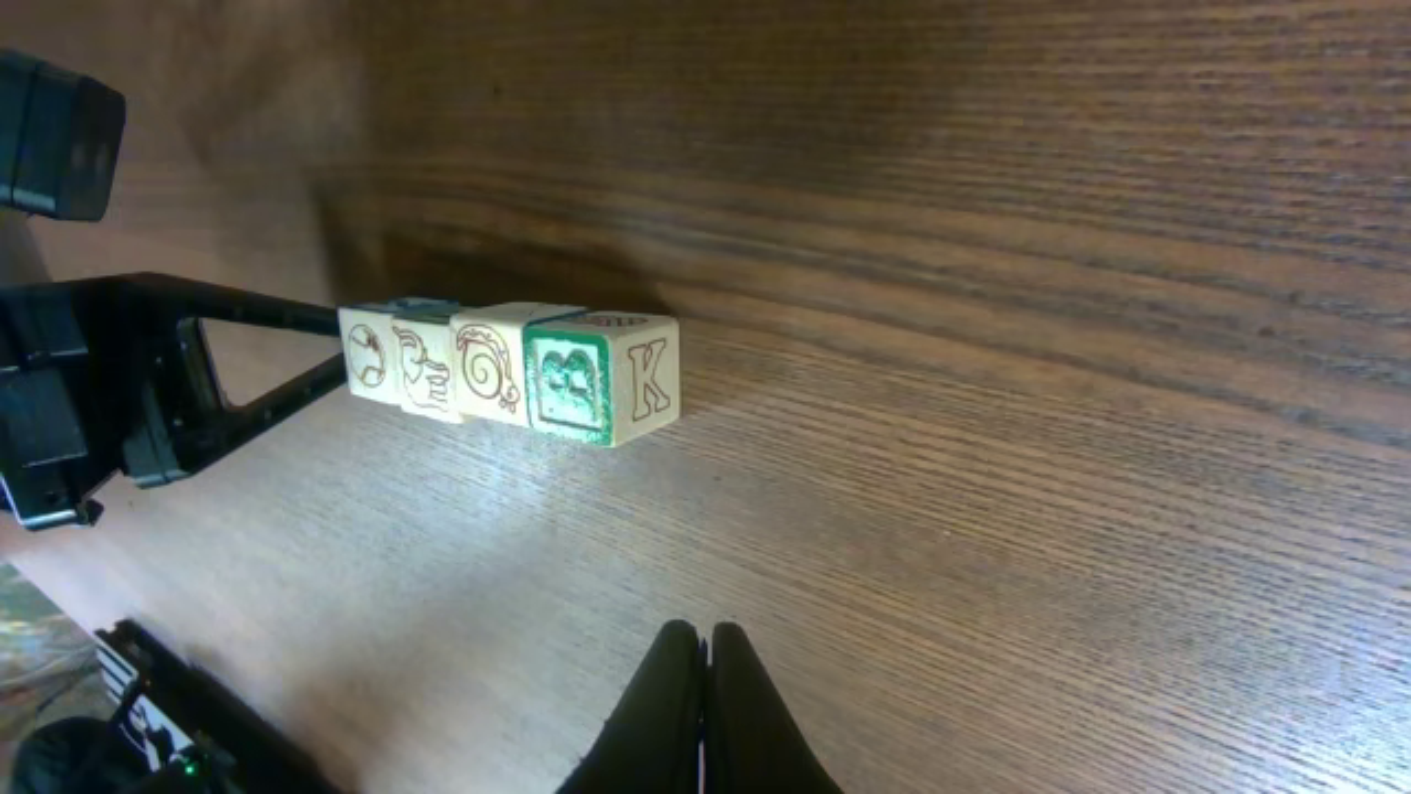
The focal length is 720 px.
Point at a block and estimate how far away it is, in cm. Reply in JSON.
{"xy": [600, 353], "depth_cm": 17.6}
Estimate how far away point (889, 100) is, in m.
0.16
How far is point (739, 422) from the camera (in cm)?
19.8
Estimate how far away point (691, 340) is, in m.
0.20
